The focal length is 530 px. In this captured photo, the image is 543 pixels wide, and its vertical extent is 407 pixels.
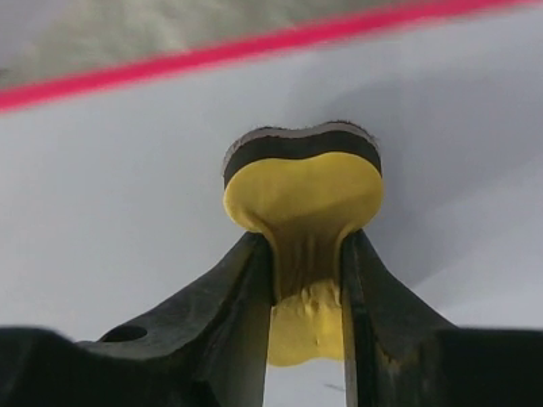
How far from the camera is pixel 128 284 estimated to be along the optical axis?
0.218 m

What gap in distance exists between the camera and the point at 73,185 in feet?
0.662

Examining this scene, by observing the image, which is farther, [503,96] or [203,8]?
[203,8]

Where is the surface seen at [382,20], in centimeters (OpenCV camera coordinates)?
(3.4, -5.5, 15.4)

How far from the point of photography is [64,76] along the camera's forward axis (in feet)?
1.502

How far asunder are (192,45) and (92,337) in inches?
6.65

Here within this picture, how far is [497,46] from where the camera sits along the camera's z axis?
14.8 centimetres

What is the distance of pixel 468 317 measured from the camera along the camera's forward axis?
0.652 feet

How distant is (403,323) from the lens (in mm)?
81

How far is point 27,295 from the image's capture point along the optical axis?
23.2cm

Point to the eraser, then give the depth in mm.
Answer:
(303,198), 120 mm

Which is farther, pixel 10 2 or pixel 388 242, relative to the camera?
pixel 10 2

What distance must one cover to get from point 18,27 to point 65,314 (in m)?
0.356

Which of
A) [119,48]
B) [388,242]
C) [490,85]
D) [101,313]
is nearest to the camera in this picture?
[490,85]

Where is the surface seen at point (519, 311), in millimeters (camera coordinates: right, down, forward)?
(94, 41, 194)

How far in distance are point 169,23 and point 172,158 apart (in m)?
0.164

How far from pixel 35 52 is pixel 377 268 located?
461 millimetres

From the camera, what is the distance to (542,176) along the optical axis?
0.550ft
